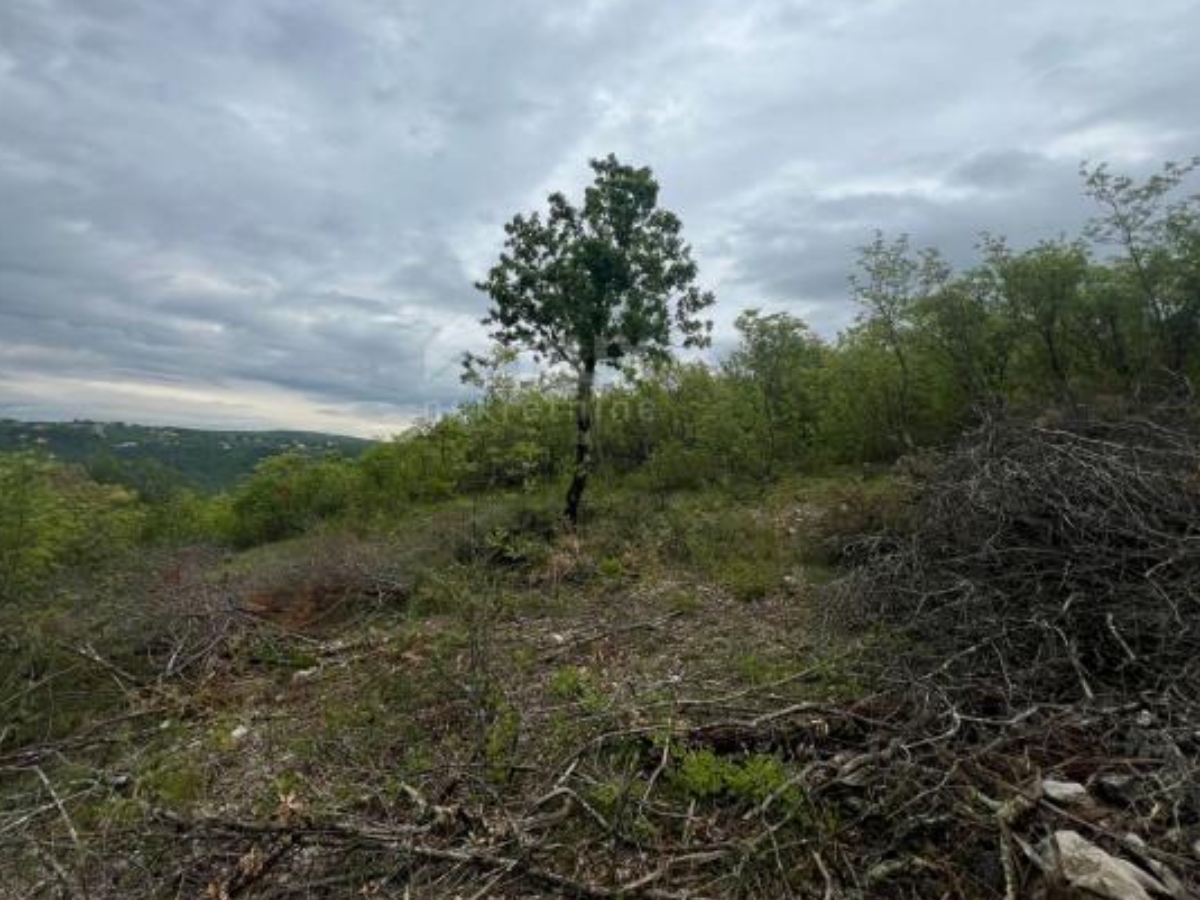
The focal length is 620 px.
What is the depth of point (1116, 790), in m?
2.379
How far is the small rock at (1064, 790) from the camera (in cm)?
231.6
